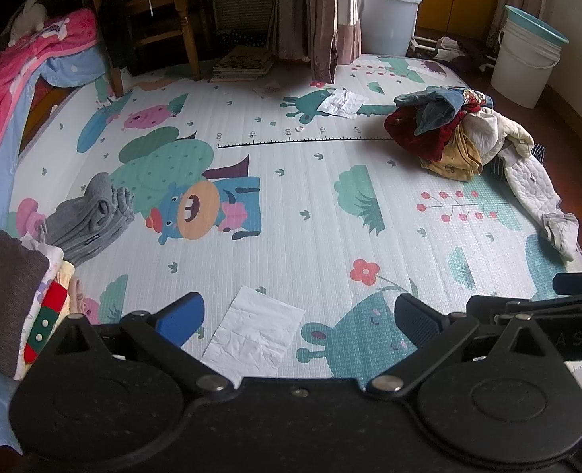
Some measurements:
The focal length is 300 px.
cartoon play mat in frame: Y
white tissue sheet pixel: <255, 329>
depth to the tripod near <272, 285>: Not in frame
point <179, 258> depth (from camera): 583 mm
